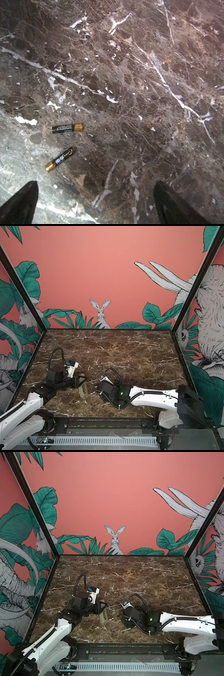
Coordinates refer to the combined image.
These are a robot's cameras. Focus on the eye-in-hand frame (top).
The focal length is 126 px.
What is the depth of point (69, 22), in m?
0.225
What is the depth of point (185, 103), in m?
0.236
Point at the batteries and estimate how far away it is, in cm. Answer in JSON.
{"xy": [67, 128], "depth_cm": 18.1}
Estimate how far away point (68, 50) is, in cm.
21.5
